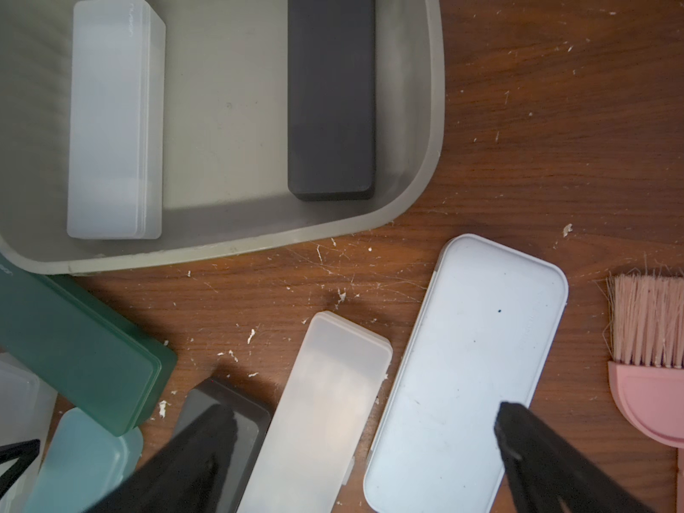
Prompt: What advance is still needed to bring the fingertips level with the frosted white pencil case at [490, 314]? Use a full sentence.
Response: The frosted white pencil case at [490, 314] lies ahead of the gripper tips, along the gripper axis, by 4.2 in.

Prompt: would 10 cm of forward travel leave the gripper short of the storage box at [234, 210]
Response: yes

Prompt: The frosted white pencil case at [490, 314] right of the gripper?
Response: yes

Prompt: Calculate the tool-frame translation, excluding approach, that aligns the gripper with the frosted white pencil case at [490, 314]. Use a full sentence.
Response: The sideways and vertical offset from the gripper's axis to the frosted white pencil case at [490, 314] is 3.9 in right and 1.5 in down.

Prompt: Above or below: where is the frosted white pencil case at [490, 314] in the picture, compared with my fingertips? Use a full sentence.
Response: In the picture, the frosted white pencil case at [490, 314] is above the fingertips.

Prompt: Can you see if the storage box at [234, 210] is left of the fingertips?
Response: yes

